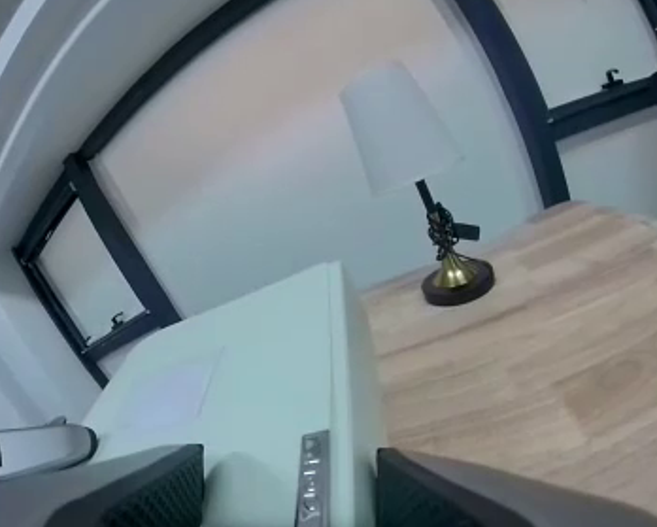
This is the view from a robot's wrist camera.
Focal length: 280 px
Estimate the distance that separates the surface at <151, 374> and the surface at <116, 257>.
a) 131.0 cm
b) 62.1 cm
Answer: a
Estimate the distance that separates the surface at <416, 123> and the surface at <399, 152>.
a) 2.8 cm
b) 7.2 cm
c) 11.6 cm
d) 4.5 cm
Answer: d
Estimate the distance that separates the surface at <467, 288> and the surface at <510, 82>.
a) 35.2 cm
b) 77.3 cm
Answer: b
